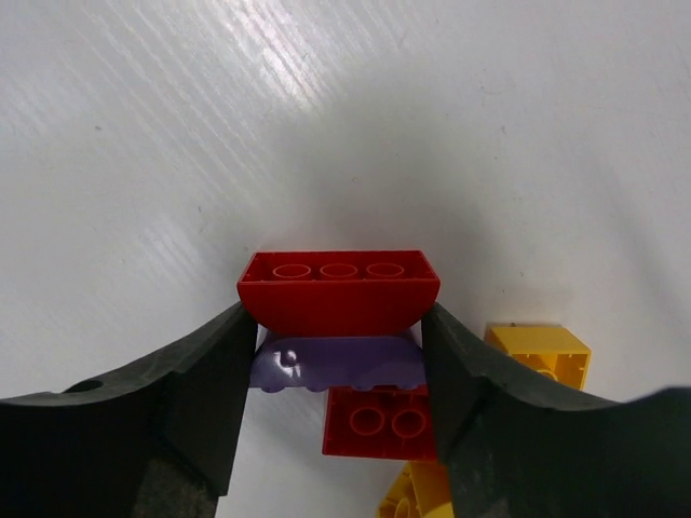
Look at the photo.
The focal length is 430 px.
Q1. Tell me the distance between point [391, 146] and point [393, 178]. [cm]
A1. 1.1

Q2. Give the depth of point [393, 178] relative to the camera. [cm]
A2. 15.2

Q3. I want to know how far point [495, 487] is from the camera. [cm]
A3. 6.9

